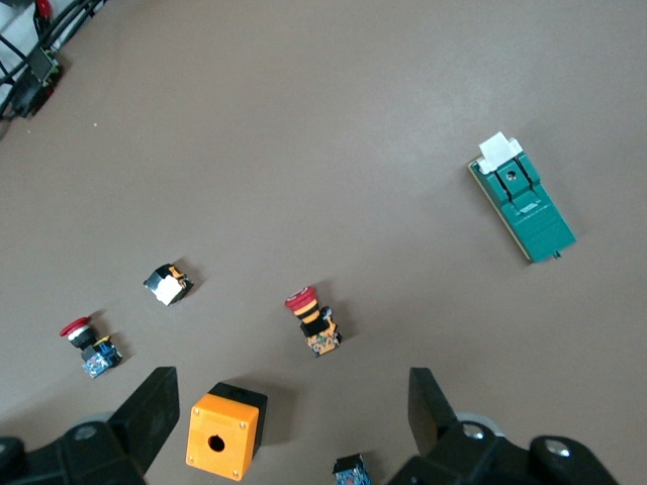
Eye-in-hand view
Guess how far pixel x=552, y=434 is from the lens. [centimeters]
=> 43.0
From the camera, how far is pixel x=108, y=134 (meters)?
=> 0.494
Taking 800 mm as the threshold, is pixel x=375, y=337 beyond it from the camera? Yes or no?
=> no
